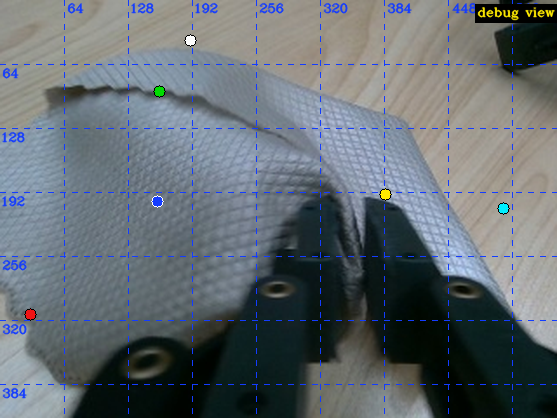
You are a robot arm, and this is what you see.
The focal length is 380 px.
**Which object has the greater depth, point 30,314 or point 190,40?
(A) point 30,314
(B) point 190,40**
(B) point 190,40

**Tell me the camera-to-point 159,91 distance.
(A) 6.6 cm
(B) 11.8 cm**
(B) 11.8 cm

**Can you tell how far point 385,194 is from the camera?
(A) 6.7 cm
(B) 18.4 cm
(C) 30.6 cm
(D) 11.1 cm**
(D) 11.1 cm

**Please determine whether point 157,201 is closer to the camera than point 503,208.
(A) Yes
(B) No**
(A) Yes

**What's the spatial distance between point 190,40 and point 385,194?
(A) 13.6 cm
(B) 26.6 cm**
(A) 13.6 cm

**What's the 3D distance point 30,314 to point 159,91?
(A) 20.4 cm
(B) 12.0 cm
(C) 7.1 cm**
(C) 7.1 cm

